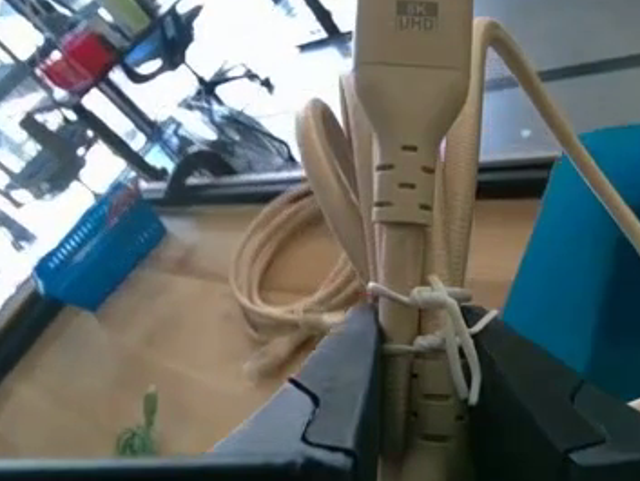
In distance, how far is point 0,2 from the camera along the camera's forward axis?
11.423ft

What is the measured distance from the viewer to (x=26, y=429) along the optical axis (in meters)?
0.60

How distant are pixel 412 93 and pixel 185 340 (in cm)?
47.3

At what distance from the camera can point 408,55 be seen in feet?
0.31

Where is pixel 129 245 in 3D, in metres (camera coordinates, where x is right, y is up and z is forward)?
(-0.217, -0.006, 0.698)

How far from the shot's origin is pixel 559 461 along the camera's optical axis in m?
0.06

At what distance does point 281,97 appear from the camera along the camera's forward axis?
329.2 cm

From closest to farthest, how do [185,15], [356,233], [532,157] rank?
[356,233] → [532,157] → [185,15]

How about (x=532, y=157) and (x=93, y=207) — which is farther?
(x=93, y=207)

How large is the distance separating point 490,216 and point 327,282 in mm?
125

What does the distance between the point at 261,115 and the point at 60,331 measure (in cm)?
266.9

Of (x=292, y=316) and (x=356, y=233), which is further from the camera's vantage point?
(x=292, y=316)

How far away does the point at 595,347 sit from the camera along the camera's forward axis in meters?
0.26

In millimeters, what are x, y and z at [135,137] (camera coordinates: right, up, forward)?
(-1030, 583, 3390)

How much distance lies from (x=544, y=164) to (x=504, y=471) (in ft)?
1.07

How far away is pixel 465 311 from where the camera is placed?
10.2cm

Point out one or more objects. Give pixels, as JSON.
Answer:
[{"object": "cream cable", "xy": [405, 173]}]

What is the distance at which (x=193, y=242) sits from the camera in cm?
65.9
